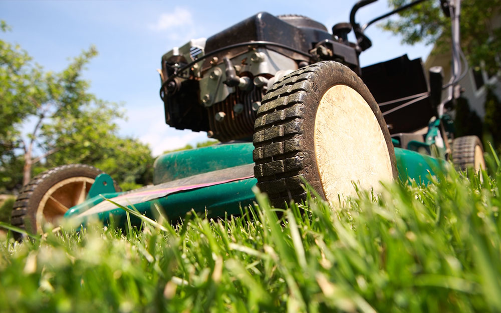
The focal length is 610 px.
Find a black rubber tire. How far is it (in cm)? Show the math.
Pixel: (298, 129)
Endpoints: (264, 191), (338, 63)
Span in pixels = sqrt((338 - 264)^2 + (191 - 63)^2) = 148 px
Physical span: about 18.3 cm
Distance from the camera = focal length * physical span / span in pixels = 610 * 18.3 / 148 = 75.4 cm
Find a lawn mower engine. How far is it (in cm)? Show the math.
Pixel: (243, 71)
Endpoints: (165, 105), (348, 23)
Span in pixels = sqrt((348 - 165)^2 + (105 - 23)^2) = 201 px
Physical span: about 38.3 cm
Distance from the camera = focal length * physical span / span in pixels = 610 * 38.3 / 201 = 116.2 cm
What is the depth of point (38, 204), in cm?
117.3
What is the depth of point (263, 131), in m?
0.758
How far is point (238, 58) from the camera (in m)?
1.111
